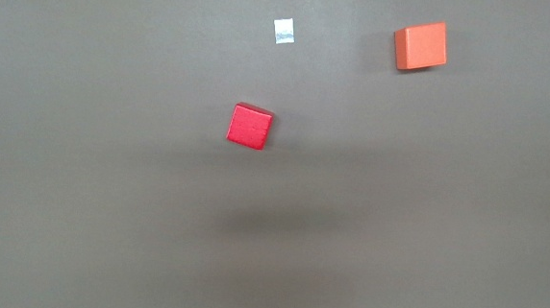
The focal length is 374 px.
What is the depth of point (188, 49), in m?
0.492
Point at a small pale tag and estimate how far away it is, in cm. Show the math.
Position in the image: (283, 31)
Endpoints: (283, 19), (283, 43)
Apparent size = 43 - 19 = 24 px
Physical size ≈ 3.0 cm
Depth = focal length * physical size / apparent size = 374 * 3.0 / 24 = 46.8 cm
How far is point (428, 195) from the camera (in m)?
0.561
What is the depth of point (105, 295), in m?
0.600
